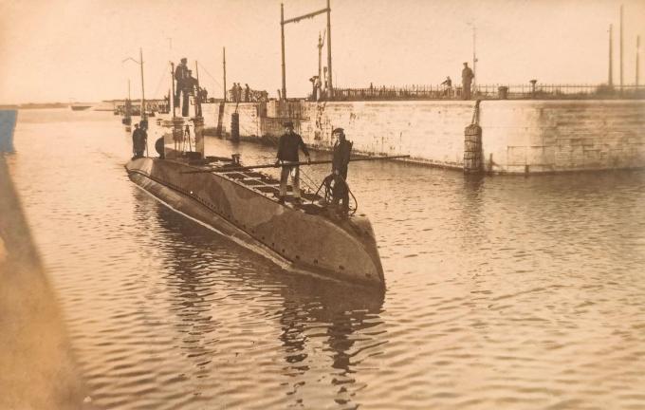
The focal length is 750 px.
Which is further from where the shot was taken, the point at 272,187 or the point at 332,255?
the point at 272,187

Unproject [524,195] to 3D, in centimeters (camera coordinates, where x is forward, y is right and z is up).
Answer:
(3362, 899, 40)

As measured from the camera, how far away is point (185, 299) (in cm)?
1680

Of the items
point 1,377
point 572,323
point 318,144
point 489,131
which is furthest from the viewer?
point 318,144

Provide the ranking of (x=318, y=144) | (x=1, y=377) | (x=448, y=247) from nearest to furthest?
(x=1, y=377) → (x=448, y=247) → (x=318, y=144)

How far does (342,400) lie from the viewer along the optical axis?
10906 mm

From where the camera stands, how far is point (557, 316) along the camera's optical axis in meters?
15.1

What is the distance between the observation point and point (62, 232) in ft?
83.7

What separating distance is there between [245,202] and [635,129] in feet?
92.5

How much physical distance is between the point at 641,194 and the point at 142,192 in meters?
23.2

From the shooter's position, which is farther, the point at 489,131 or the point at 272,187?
the point at 489,131

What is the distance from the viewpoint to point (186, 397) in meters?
11.1

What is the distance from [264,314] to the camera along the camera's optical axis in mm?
15477

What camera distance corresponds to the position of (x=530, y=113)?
4012 centimetres

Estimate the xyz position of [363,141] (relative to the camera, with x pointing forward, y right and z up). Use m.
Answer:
(55.59, 3.04, 4.65)

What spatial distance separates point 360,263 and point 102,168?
3592cm

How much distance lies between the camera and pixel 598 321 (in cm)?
1473

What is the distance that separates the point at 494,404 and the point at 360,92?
57476 millimetres

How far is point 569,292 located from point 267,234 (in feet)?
28.3

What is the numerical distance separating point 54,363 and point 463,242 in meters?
13.9

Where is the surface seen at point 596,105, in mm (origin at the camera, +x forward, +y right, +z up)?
(42000, 15241, 5520)

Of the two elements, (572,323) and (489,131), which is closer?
(572,323)

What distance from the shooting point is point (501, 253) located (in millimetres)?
21469
